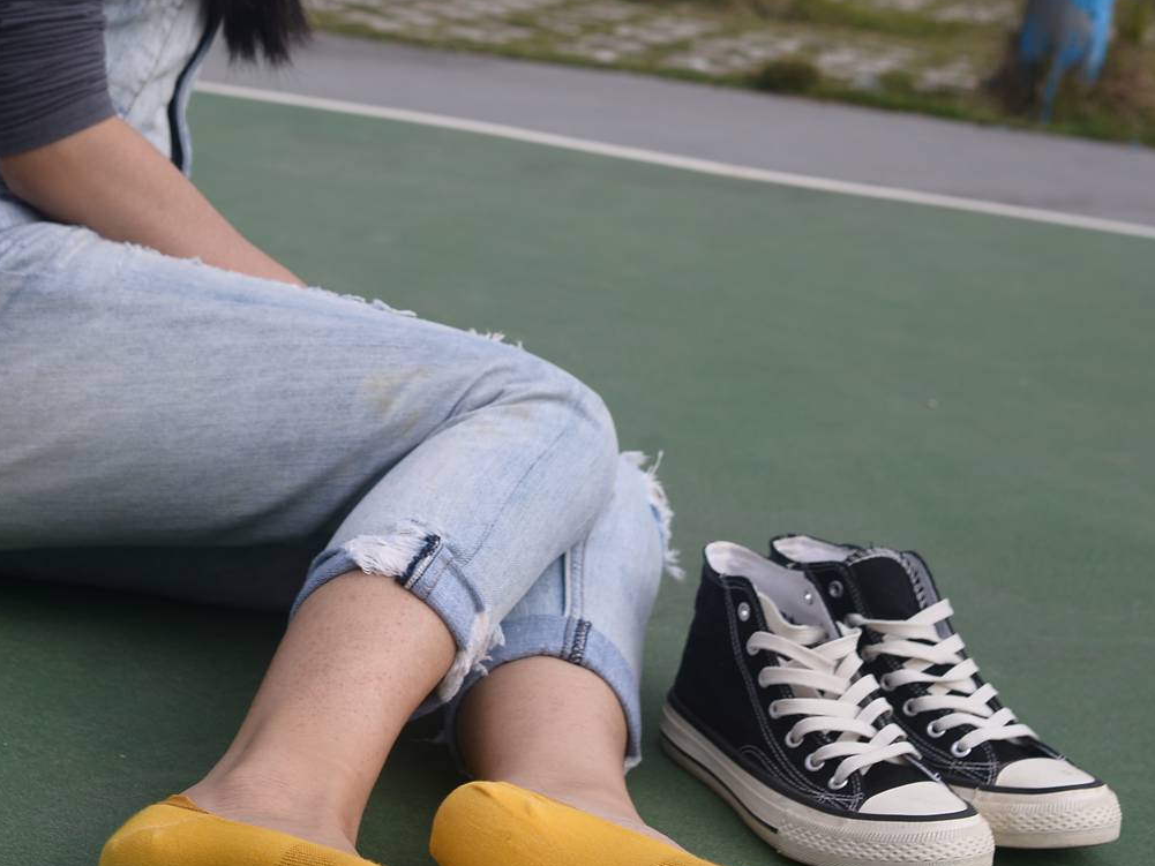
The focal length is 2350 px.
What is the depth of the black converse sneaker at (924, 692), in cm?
146.8
